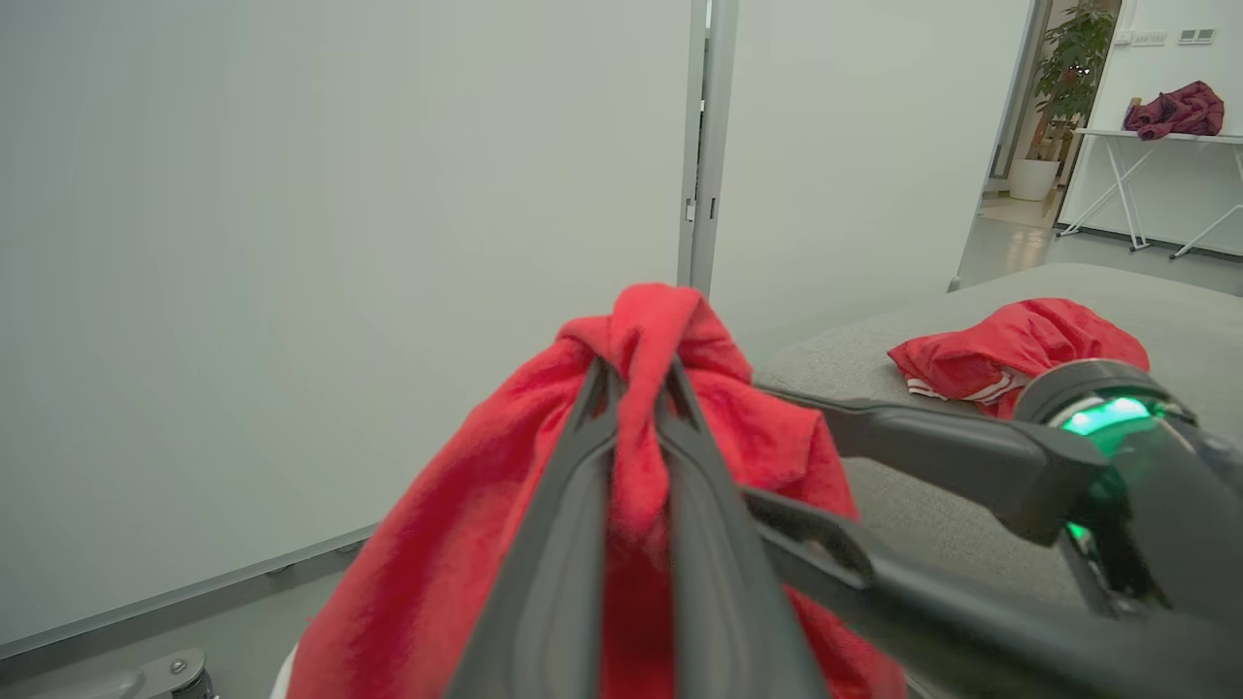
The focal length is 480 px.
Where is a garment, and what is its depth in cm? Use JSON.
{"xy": [977, 362], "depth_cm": 42.2}
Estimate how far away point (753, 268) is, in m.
0.904
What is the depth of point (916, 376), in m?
0.496
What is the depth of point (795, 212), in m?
0.909
